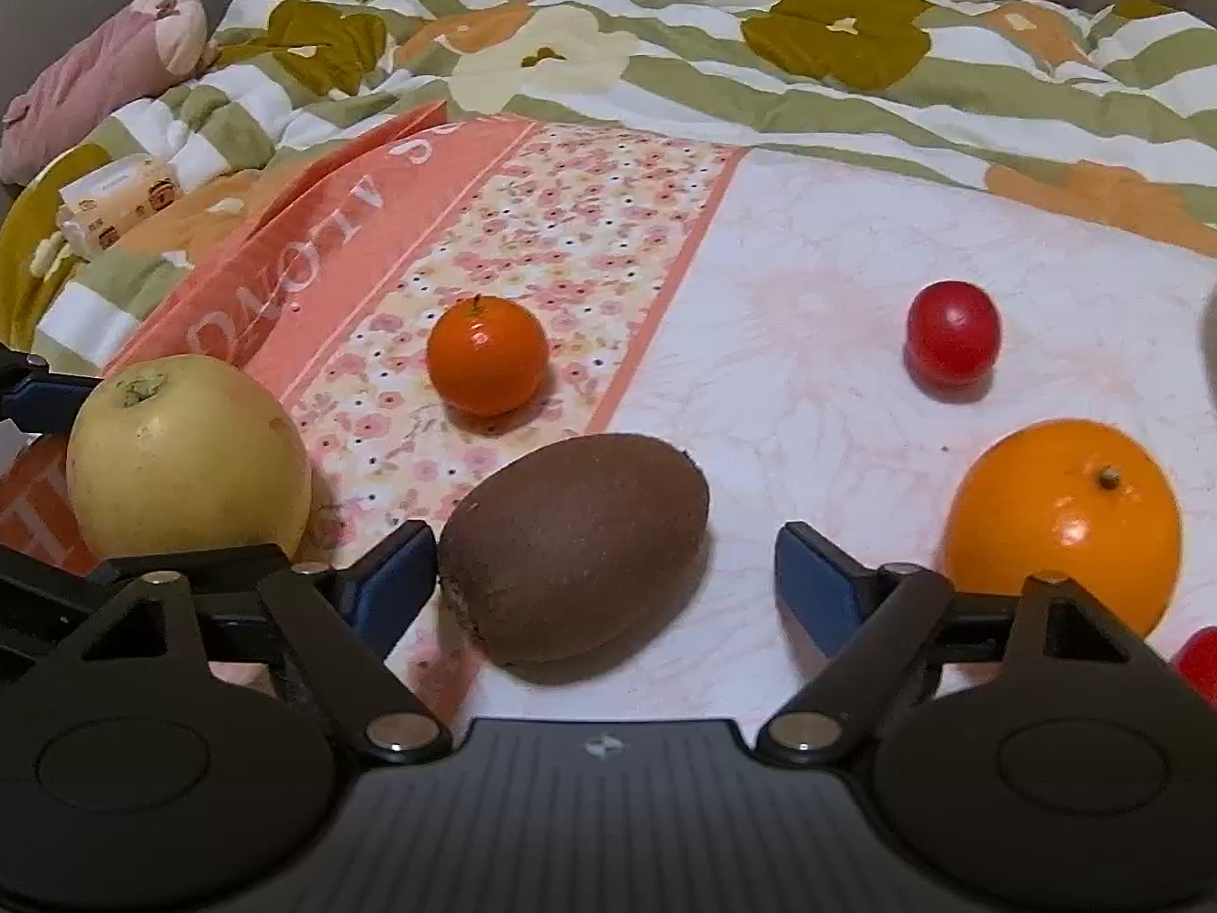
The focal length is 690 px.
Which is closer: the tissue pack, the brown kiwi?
The brown kiwi
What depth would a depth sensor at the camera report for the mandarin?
7.8 inches
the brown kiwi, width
2.6 inches
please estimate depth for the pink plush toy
28.6 inches
